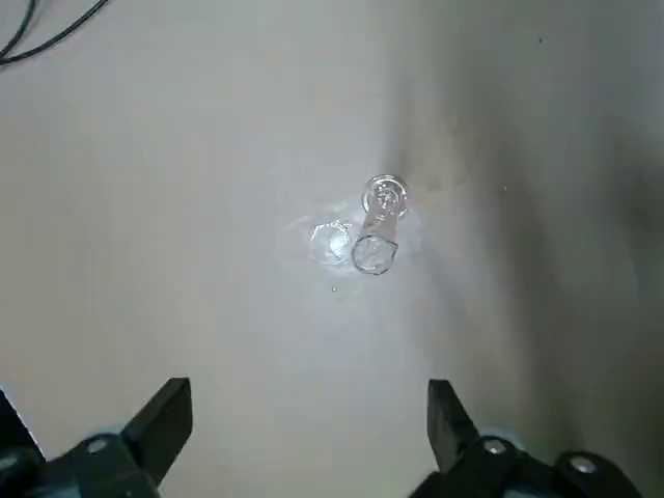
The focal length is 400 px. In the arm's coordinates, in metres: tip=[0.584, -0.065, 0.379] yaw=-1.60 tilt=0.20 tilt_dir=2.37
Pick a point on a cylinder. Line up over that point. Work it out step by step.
Cylinder: at (379, 223)
Where the gripper would land: (372, 215)
Gap right in the image ≈ 0.009 m
Gap up in the image ≈ -0.011 m
Image right, in the arm's axes = (cos(yaw), sin(yaw)) = (cos(-1.60), sin(-1.60)) = (-0.029, -1.000)
Image up, in the arm's axes = (-sin(yaw), cos(yaw)) = (1.000, -0.029)
Move = gap right × image right + gap up × image up = 0.009 × (-0.029, -1.000) + (-0.011) × (1.000, -0.029) = (-0.011, -0.009) m
Goal = tip + move = (0.584, -0.065) + (-0.011, -0.009) = (0.573, -0.074) m
Length of the move = √((-0.011)² + (-0.009)²) = 0.014 m
Already lined up (within 0.02 m)? 0.014 < 0.02, so yes
